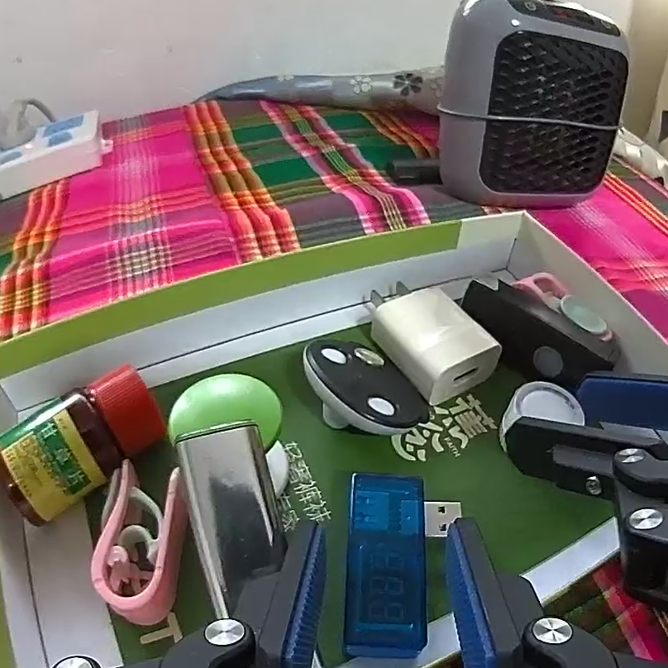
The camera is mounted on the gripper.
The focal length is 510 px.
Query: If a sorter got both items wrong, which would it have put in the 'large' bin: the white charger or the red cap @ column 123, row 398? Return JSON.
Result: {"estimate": "the red cap"}
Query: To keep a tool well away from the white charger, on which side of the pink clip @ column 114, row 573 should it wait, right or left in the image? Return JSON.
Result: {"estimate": "left"}
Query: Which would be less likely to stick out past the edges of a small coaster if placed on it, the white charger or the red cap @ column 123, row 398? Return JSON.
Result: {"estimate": "the red cap"}
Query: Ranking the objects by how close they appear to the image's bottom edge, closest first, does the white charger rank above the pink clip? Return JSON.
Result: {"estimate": "no"}
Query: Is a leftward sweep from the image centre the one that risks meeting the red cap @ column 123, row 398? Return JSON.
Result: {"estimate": "yes"}
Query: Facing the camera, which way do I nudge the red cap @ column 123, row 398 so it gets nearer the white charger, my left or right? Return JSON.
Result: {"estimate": "left"}
